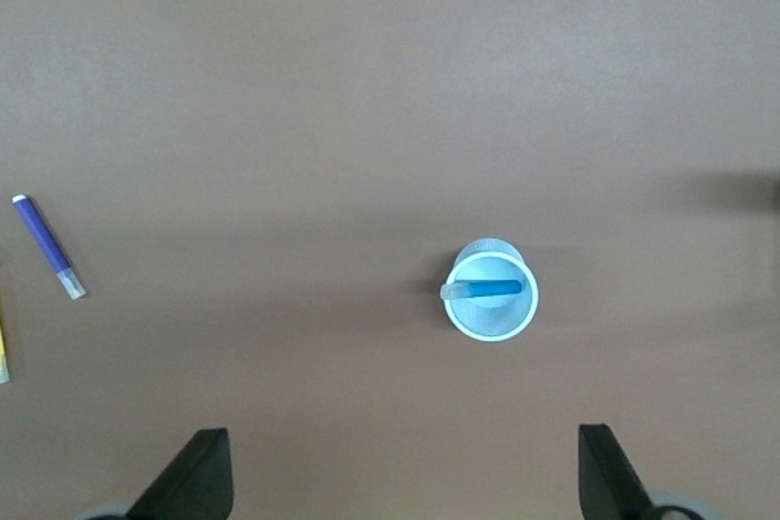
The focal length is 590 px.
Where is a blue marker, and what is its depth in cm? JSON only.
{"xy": [23, 204], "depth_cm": 66.8}
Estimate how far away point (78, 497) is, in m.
0.735
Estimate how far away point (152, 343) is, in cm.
69.8
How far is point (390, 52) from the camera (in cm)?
63.4
